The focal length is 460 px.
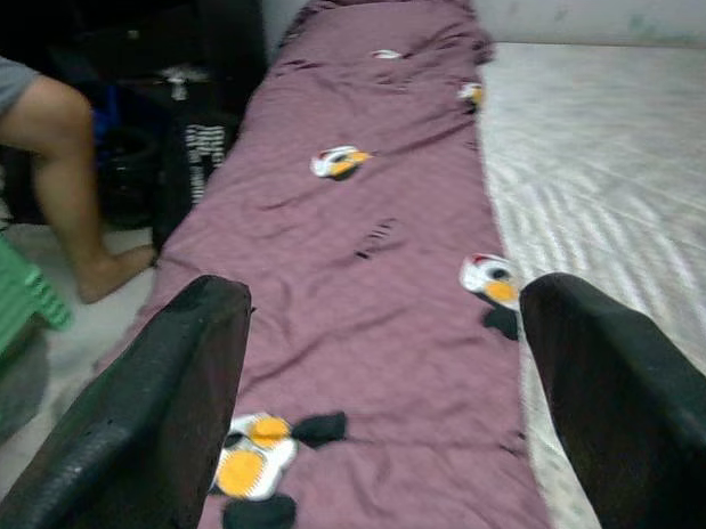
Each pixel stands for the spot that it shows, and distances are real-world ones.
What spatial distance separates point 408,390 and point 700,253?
0.45m

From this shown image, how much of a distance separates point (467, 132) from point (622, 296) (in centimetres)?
38.9

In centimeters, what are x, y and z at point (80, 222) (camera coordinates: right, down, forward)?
(-54.9, -8.4, 93.0)

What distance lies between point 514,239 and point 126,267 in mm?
890

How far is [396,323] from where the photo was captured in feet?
1.59

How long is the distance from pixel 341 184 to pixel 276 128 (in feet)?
0.74

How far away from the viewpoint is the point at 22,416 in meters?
0.87

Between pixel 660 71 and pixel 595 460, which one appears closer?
pixel 595 460

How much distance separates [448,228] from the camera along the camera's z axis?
1.970 feet

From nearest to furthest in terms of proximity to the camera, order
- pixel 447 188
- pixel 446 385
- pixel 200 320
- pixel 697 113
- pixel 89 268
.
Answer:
pixel 200 320, pixel 446 385, pixel 447 188, pixel 697 113, pixel 89 268

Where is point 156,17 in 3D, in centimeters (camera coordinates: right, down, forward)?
(-40.2, -50.6, 94.3)

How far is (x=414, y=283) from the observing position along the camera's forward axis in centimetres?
52.8

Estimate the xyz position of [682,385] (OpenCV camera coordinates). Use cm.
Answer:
(4.3, 1.6, 6.0)

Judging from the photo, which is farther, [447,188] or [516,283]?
[447,188]

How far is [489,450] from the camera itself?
38.1 cm

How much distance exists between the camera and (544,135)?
829 millimetres

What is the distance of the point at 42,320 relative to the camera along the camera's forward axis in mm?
1008

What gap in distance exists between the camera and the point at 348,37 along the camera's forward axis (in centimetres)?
102.4

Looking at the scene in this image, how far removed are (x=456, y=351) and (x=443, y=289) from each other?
3.44 inches

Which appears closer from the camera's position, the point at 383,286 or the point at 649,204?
the point at 383,286

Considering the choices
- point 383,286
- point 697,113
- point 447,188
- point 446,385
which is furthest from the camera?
point 697,113

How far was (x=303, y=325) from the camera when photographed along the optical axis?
1.602 ft

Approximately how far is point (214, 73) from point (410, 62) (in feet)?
1.41
